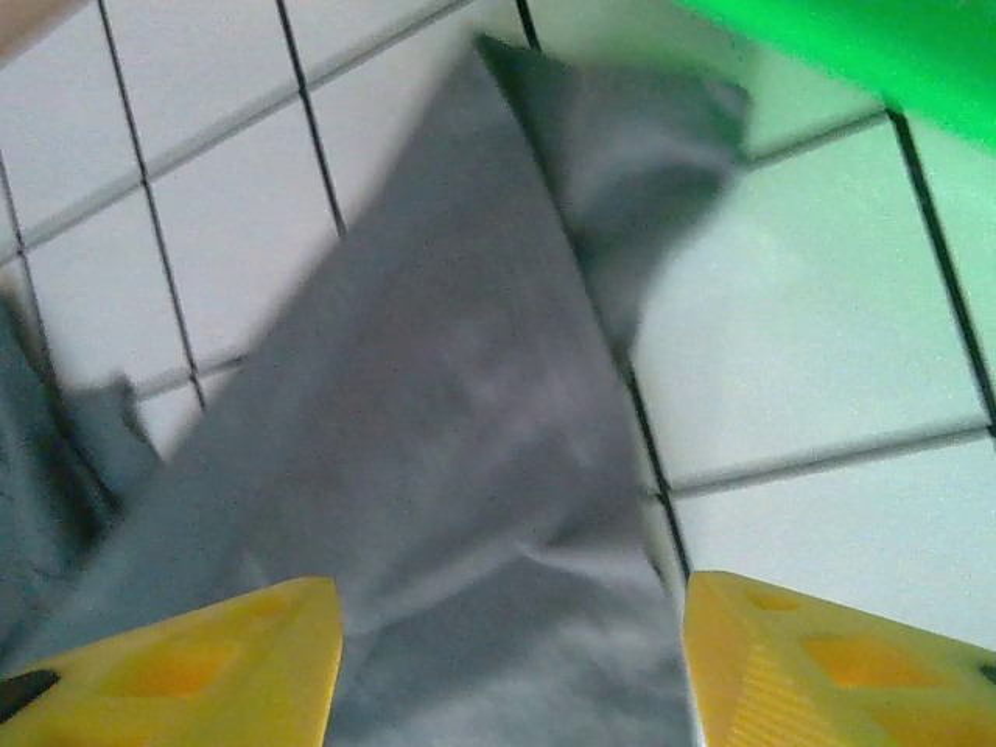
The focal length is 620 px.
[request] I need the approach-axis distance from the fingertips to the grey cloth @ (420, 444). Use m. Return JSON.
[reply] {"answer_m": 0.144}
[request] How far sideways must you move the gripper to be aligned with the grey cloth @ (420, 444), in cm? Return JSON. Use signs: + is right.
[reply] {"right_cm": -3.4}
